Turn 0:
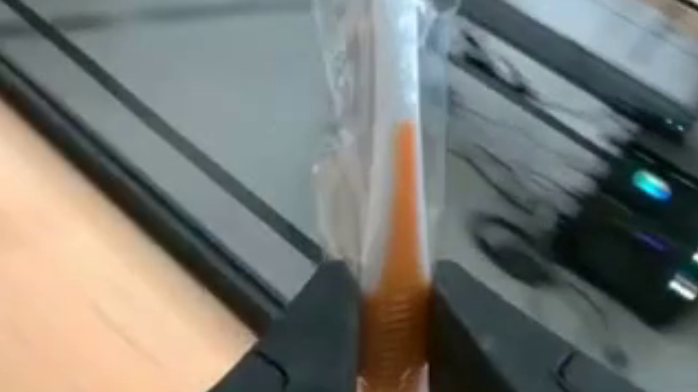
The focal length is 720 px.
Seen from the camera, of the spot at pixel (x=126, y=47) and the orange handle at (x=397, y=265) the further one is the spot at pixel (x=126, y=47).
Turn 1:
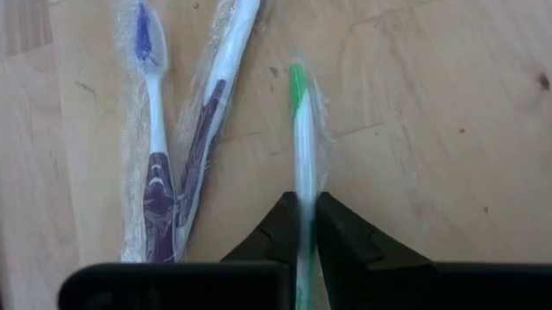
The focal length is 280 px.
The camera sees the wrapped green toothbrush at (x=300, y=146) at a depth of 0.1 m.
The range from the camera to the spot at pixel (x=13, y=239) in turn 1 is 0.1 m.
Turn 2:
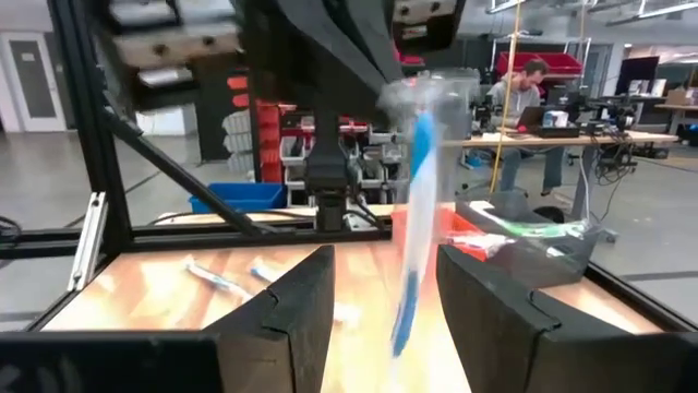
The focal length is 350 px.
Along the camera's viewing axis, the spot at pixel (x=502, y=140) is 2.2 m out.
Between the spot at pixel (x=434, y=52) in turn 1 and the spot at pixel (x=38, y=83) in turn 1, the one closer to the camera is the spot at pixel (x=434, y=52) in turn 1.
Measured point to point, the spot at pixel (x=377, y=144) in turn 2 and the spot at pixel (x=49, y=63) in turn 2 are 4.9 m apart.
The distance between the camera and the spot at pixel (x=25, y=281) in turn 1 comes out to 0.1 m.
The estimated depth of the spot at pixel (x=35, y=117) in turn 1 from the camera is 0.1 m.
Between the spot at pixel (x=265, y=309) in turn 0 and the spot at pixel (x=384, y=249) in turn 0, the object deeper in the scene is the spot at pixel (x=265, y=309) in turn 0.
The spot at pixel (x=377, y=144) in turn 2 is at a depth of 2.3 m.
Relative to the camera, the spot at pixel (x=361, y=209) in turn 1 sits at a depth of 0.1 m.
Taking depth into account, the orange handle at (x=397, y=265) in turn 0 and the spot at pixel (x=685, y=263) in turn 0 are 2.4 m apart.
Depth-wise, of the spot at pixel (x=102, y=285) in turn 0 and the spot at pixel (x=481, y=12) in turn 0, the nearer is the spot at pixel (x=102, y=285) in turn 0.
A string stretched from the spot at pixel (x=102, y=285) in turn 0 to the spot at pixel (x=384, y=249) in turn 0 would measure 0.3 m.
